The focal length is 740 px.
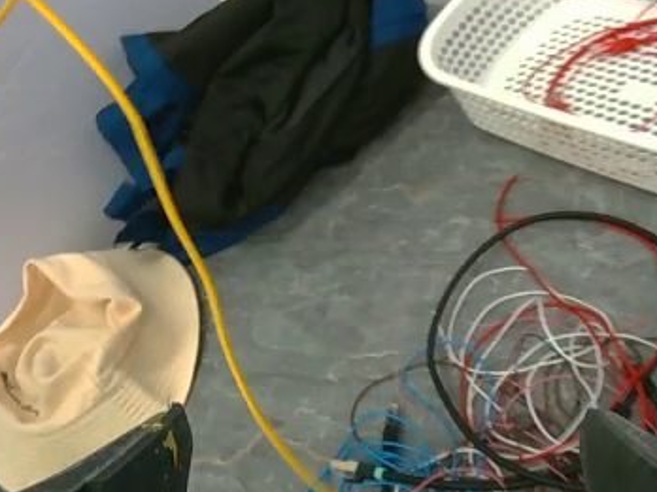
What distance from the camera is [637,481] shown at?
110 mm

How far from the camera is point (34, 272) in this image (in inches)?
29.16

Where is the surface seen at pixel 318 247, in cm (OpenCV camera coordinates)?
(-0.9, 0.3, 71.7)

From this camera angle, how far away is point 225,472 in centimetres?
59.7

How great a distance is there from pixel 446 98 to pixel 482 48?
6.2 cm

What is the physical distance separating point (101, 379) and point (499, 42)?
500 millimetres

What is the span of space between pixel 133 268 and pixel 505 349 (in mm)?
398

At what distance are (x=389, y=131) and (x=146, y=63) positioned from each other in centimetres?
25.1

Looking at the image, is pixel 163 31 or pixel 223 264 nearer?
pixel 223 264

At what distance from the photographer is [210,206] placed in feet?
2.353

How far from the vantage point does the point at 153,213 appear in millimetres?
772

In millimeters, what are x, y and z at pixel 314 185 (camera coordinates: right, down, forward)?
(-13, -61, 778)

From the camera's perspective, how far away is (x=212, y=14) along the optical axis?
770mm

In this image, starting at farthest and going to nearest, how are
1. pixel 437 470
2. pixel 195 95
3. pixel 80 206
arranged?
pixel 80 206
pixel 195 95
pixel 437 470

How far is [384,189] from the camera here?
730 mm

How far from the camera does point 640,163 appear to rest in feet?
1.795

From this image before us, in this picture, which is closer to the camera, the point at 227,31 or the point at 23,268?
the point at 227,31

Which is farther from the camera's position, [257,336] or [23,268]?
[23,268]

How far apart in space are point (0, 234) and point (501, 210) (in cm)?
50.6

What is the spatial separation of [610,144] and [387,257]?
0.714 ft

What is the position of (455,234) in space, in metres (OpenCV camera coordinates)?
(0.113, -0.010, 0.653)

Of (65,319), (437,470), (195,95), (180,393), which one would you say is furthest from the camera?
(195,95)

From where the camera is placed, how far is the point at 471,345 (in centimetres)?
56.6
